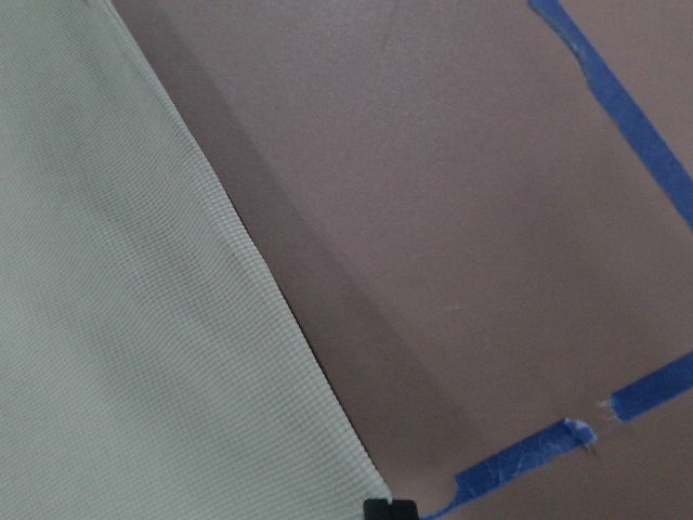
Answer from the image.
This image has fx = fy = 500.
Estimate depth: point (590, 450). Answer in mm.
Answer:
171
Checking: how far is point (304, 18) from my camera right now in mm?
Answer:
216
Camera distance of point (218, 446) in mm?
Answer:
195
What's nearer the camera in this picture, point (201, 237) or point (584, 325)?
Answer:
point (584, 325)
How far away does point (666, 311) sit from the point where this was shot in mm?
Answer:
171
